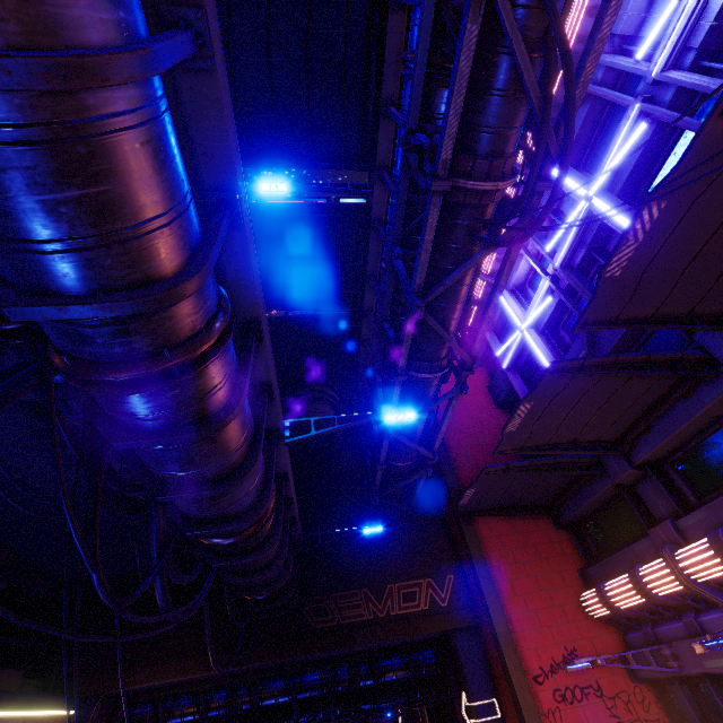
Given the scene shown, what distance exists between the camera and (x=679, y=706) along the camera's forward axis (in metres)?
10.8

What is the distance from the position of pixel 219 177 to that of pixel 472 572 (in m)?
14.9

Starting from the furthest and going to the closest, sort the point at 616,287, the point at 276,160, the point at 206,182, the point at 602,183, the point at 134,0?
1. the point at 602,183
2. the point at 276,160
3. the point at 616,287
4. the point at 206,182
5. the point at 134,0

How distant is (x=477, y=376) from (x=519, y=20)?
55.0 feet

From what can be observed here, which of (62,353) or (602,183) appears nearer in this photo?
(62,353)

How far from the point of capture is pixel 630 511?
12.1 meters

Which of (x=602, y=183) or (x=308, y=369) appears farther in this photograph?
(x=308, y=369)

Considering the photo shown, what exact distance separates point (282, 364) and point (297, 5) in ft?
37.7

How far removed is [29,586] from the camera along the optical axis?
11602mm

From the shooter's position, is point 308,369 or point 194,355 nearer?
point 194,355

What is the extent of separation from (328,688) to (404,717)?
15.1m

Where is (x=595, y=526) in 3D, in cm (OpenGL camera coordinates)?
(886, -625, -1366)

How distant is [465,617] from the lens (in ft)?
45.4

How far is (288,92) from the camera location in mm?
9047

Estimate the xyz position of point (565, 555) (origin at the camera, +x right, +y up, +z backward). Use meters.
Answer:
(7.88, -7.49, -13.97)

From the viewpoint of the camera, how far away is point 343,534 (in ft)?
52.5

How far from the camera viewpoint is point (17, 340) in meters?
4.09

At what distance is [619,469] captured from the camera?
11.4m

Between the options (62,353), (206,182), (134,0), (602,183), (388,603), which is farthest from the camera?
(388,603)

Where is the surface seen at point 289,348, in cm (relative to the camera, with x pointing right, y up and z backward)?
(-305, 55, -1536)

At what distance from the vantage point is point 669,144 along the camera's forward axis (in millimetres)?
9891

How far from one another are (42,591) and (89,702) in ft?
12.9

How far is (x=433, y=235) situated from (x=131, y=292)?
17.8 feet
